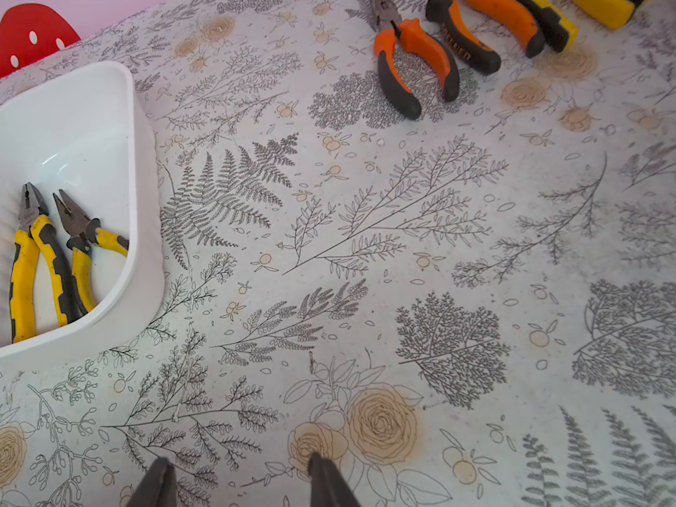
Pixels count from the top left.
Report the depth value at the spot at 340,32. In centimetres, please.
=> 36.0 cm
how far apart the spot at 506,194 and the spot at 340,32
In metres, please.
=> 0.208 m
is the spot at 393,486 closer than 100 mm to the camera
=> Nope
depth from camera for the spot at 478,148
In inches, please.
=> 11.3 in
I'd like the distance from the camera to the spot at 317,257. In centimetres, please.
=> 26.1 cm
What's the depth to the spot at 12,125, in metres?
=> 0.290 m
